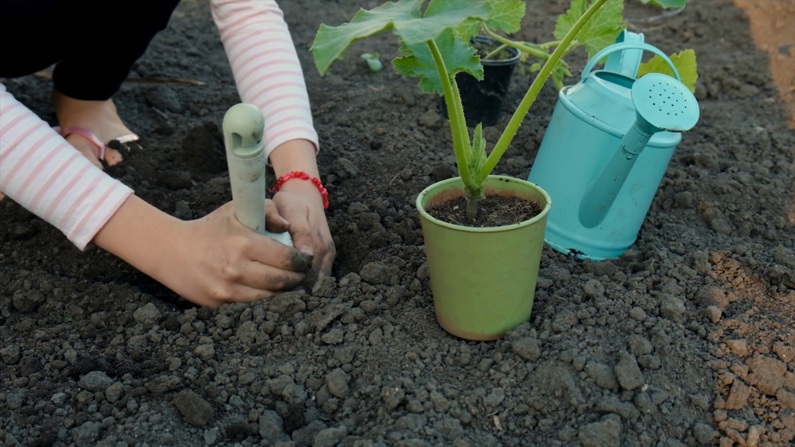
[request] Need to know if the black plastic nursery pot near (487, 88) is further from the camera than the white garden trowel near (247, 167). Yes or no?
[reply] yes
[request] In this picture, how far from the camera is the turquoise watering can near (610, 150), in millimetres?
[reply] 1119 millimeters
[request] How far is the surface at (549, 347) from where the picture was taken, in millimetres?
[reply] 1004 millimeters
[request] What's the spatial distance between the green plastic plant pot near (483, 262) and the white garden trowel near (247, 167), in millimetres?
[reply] 207 millimeters
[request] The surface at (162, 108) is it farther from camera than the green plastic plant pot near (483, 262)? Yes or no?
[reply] yes
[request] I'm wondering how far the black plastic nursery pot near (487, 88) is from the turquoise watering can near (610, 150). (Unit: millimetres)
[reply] 318 millimeters
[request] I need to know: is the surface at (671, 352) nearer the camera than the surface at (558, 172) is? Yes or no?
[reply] yes
